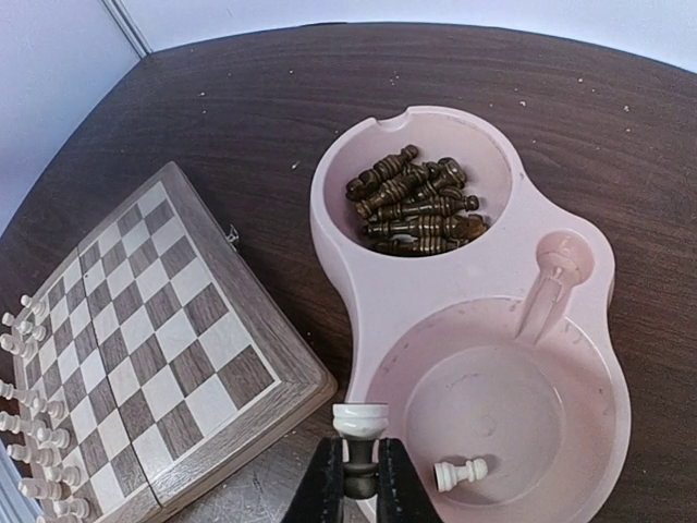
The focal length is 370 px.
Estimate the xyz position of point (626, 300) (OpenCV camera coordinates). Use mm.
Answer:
(182, 28, 198)

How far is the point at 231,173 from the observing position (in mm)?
346

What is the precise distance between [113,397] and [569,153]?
41.2cm

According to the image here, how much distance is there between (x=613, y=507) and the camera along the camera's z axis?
0.141 metres

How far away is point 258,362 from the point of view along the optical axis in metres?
0.215

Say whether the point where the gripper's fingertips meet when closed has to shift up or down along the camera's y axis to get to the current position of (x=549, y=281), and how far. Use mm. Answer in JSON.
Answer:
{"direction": "up", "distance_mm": 42}

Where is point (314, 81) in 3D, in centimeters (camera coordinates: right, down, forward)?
(-4.6, -20.8, 39.8)

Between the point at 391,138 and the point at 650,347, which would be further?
the point at 391,138

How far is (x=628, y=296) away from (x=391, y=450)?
0.211 meters

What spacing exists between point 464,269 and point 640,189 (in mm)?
192

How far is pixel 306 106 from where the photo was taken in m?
0.374

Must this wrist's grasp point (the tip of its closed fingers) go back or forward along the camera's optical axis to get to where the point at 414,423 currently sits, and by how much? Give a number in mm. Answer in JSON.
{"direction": "forward", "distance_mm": 97}

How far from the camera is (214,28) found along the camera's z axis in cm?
58.4

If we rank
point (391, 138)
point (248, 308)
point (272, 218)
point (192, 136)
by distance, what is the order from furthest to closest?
point (192, 136), point (272, 218), point (391, 138), point (248, 308)

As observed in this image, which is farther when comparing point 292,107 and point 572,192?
point 292,107

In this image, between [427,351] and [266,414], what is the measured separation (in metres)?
0.099

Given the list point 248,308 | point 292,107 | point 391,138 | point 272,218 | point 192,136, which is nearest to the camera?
point 248,308

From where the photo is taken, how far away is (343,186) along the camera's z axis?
0.261 m

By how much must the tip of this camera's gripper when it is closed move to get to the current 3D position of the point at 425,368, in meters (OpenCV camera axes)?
(0.038, 0.007, 0.105)

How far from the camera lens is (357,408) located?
9.1 centimetres

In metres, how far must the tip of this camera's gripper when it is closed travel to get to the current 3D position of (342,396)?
0.129

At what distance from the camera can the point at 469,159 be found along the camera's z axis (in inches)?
10.06

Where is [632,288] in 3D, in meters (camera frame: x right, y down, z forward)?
(0.189, 0.020, 0.201)

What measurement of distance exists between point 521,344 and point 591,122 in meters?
0.232

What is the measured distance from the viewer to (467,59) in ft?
1.177

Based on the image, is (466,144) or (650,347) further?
(466,144)

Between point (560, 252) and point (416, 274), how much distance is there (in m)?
0.084
